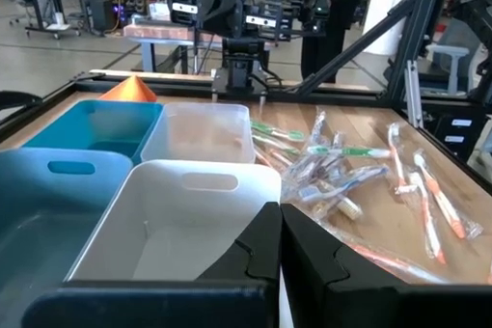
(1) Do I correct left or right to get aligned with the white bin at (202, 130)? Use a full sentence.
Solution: With respect to the fingers, the white bin at (202, 130) is located on the left.
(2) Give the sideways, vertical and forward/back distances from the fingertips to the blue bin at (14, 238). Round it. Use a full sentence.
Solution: Measured from the fingertips in the gripper frame, the blue bin at (14, 238) lies 25 cm left, 11 cm down and 17 cm forward.
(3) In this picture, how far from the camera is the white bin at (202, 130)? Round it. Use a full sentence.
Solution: The white bin at (202, 130) appears at a camera distance of 52 cm.
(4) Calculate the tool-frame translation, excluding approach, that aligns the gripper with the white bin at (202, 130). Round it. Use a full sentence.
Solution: In gripper coordinates, pointing the fingers straight at the white bin at (202, 130) calls for a shift of 9 cm left and 6 cm down.
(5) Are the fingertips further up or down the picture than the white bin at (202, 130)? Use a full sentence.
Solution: In the picture, the fingertips appear further down.
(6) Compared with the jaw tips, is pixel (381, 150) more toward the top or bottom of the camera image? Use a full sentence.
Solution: Pixel (381, 150) is nearer the top of the camera image than the jaw tips.
